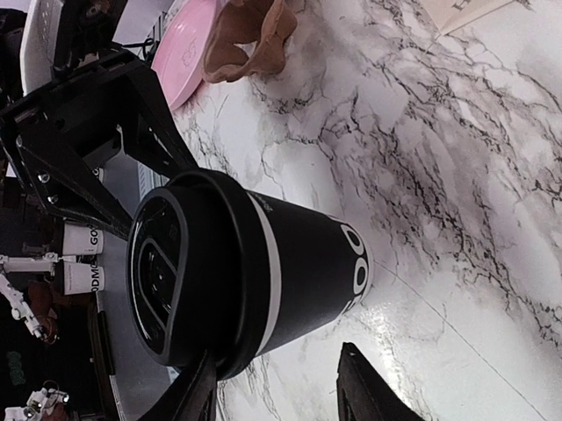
Horizontal and vertical move so the jaws point at the brown cup carrier? left: 0.6 centimetres / up: 12.8 centimetres
How far in front of the end effector tip, along its axis, is the brown cup carrier? roughly 18.9 centimetres
